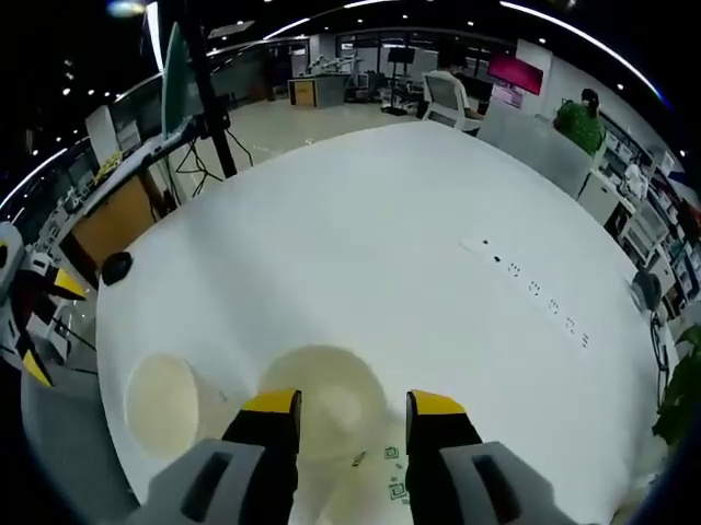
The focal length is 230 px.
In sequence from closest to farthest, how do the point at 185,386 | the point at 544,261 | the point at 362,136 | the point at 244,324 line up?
the point at 185,386, the point at 244,324, the point at 544,261, the point at 362,136

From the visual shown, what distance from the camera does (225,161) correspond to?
463 millimetres

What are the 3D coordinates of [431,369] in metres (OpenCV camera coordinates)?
(0.076, 0.085, 0.200)

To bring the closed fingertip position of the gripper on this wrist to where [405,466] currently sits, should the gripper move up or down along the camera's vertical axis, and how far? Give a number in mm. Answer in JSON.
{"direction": "down", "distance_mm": 63}

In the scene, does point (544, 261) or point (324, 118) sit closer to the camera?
point (544, 261)

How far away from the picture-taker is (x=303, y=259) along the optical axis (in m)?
0.280

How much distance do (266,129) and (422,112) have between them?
2.473 metres

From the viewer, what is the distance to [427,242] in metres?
0.300

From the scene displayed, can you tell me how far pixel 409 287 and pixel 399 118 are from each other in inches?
149.44

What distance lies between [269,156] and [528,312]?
249.9cm

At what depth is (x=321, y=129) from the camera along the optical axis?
2515 millimetres

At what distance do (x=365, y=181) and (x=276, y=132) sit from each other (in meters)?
3.035

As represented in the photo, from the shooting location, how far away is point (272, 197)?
368 mm

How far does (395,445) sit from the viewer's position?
0.121 metres

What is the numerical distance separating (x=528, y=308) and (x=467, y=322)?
0.105m

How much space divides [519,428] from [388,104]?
187.75 inches

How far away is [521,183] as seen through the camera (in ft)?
1.477

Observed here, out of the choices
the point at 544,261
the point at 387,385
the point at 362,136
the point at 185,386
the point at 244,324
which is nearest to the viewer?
the point at 185,386

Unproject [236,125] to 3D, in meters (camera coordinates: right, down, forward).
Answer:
(-2.199, -2.963, 3.214)

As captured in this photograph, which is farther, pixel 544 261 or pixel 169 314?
pixel 544 261

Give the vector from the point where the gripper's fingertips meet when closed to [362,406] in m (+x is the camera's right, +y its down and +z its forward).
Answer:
(-0.006, 0.014, -0.014)

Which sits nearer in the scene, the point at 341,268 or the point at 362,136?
the point at 341,268

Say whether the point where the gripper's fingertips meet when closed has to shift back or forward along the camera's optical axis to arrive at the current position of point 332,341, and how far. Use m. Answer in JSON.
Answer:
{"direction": "forward", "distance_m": 0.091}

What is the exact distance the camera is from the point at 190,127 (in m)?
0.310

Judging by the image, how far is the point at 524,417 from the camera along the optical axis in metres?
0.158

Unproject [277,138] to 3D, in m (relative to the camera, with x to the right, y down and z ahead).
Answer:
(-0.944, -1.817, 2.408)

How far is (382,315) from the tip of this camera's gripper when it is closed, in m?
0.111
